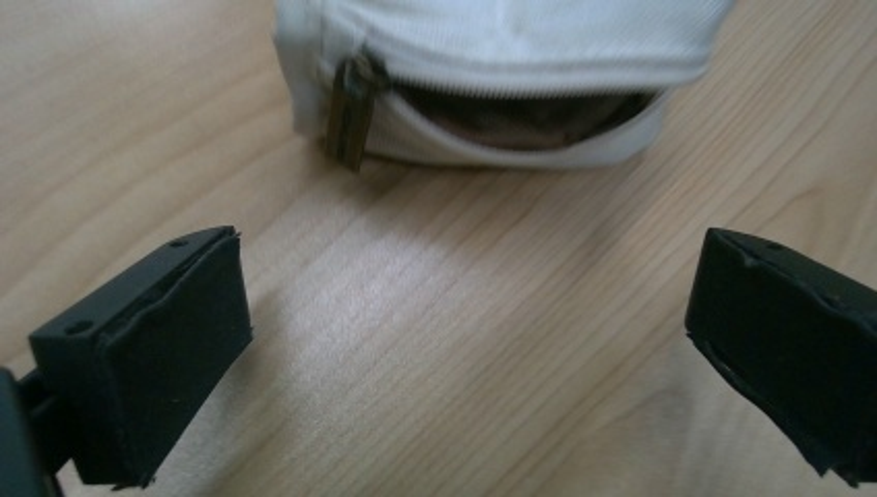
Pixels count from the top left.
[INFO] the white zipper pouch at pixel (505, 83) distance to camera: 9 cm
